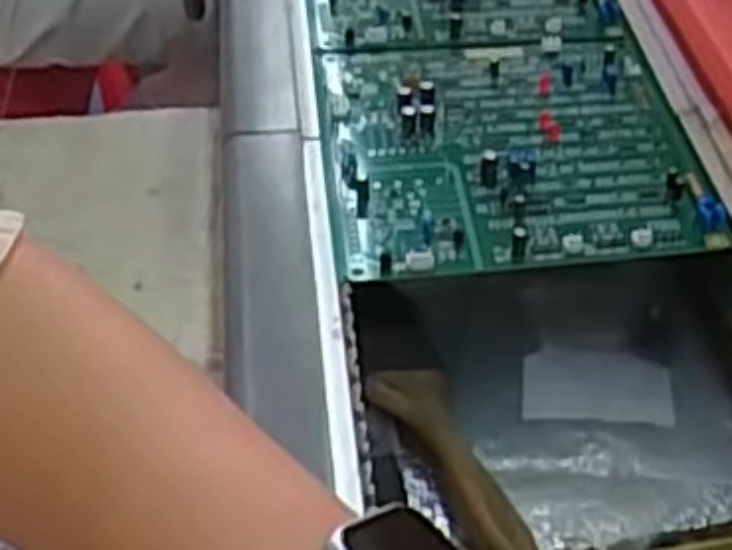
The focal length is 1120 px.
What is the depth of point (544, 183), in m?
0.564
